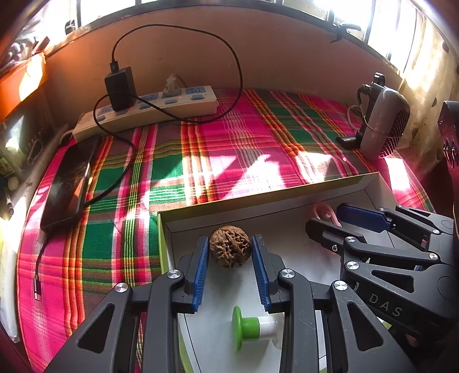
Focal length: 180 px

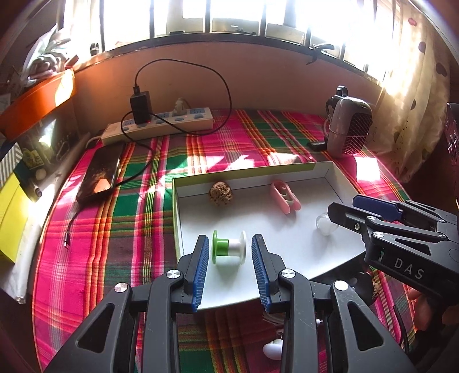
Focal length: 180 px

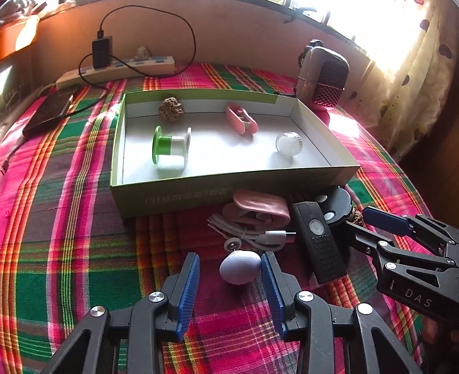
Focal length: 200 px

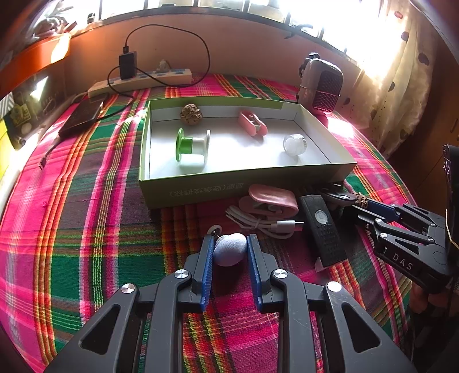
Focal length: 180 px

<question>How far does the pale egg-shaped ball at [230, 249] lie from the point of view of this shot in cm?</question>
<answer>10.4 centimeters.</answer>
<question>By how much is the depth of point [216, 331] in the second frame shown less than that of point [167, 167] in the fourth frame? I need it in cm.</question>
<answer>4.2 centimeters.</answer>
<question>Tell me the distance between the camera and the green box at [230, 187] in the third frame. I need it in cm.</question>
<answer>14.6 centimeters.</answer>
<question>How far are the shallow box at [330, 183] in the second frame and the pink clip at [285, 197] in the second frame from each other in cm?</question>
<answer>10.4 centimeters.</answer>
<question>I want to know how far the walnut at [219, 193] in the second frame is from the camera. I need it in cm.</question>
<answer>20.1 centimeters.</answer>
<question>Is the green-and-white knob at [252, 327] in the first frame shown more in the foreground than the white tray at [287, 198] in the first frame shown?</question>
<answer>Yes.</answer>
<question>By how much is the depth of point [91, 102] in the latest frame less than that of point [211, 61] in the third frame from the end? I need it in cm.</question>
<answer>11.2 centimeters.</answer>
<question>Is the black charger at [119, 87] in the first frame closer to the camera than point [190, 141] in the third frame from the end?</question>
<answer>Yes.</answer>
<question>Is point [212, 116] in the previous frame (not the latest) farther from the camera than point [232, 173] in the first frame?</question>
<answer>Yes.</answer>
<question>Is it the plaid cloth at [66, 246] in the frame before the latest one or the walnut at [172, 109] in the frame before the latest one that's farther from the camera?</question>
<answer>The walnut.</answer>
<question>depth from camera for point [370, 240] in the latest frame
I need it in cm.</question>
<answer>15.4 centimeters.</answer>
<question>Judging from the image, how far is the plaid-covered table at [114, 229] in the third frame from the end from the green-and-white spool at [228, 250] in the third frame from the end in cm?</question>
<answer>14.9 centimeters.</answer>
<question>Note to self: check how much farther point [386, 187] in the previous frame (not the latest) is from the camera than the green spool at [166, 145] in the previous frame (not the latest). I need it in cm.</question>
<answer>9.1 centimeters.</answer>
